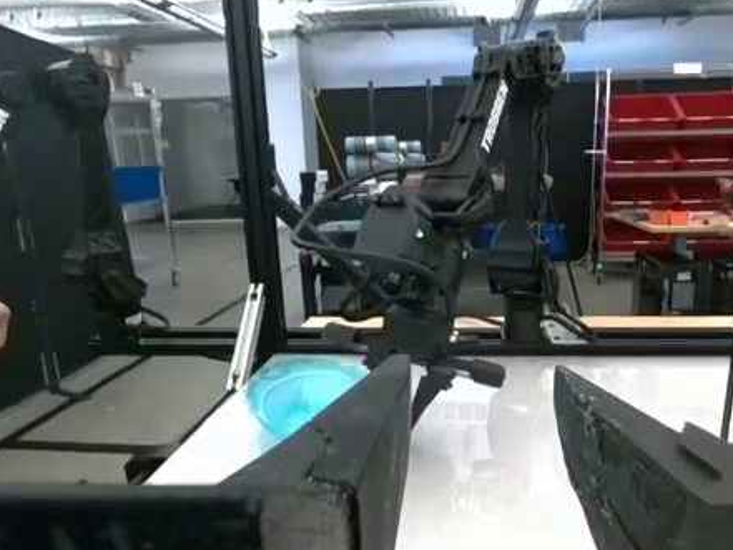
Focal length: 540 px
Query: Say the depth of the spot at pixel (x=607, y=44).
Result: Approximately 430.9 centimeters.
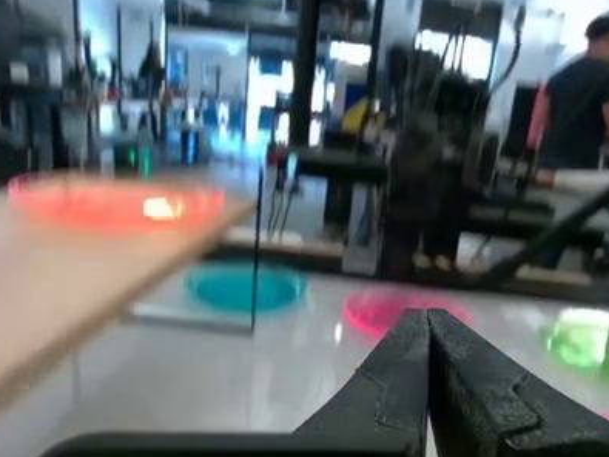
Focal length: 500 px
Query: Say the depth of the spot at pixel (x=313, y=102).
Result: Approximately 118.4 centimeters.
